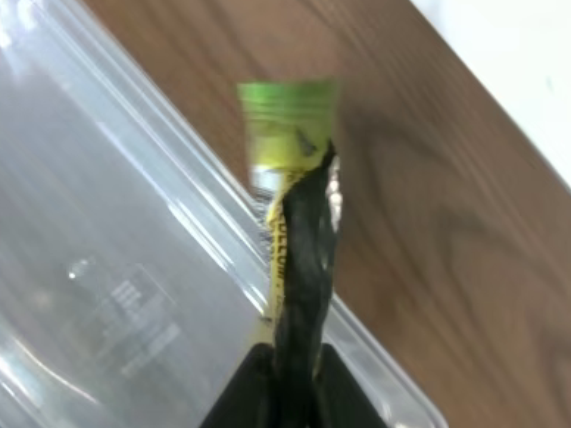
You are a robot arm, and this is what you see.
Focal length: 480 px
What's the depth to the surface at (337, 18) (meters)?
0.325 meters
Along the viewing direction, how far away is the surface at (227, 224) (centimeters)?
27.4 centimeters
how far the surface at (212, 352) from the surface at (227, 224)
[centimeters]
7.0 centimeters
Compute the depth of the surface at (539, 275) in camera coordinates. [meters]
0.336 meters
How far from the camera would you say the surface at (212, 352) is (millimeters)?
260 millimeters
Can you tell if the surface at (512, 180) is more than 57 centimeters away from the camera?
no
